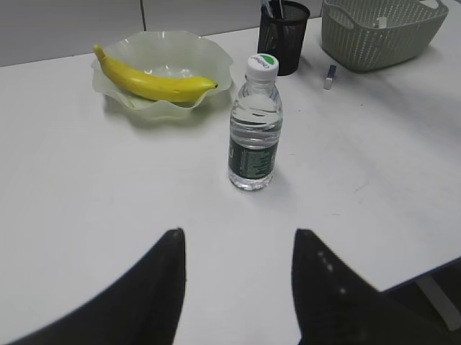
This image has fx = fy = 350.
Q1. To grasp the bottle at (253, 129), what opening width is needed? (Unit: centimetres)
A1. Something like 5.7 centimetres.

